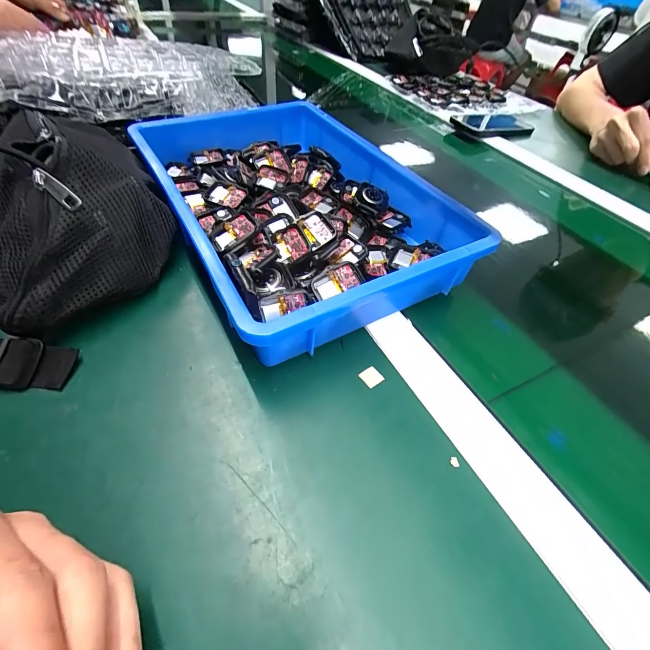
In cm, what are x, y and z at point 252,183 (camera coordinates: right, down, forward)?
(-8.5, -16.7, 40.8)

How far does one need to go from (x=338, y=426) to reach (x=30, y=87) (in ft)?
1.678

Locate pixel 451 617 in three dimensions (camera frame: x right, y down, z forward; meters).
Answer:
(0.066, 0.153, 0.182)

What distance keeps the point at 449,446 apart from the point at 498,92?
0.909 meters

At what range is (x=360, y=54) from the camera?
92.3 centimetres

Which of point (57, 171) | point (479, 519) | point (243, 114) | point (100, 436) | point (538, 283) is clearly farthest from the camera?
point (538, 283)

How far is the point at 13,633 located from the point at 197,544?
102 millimetres

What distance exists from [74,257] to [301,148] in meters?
0.334

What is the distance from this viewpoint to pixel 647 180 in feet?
1.884

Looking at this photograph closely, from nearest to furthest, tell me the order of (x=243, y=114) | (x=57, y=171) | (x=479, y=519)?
(x=479, y=519)
(x=57, y=171)
(x=243, y=114)

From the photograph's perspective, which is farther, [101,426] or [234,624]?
[101,426]

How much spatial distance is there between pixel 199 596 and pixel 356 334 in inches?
8.16

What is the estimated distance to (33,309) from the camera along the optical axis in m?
0.258

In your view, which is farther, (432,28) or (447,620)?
(432,28)

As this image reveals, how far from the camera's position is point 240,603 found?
0.184 meters

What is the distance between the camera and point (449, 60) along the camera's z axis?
0.933m

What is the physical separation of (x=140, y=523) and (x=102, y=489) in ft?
0.113

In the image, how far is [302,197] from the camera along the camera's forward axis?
380 millimetres

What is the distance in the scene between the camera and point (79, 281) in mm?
275

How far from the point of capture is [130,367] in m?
0.277

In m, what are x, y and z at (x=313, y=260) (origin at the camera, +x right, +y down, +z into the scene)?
(-0.010, -0.056, 0.303)

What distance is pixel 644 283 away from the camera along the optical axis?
861 millimetres

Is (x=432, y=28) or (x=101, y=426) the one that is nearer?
(x=101, y=426)
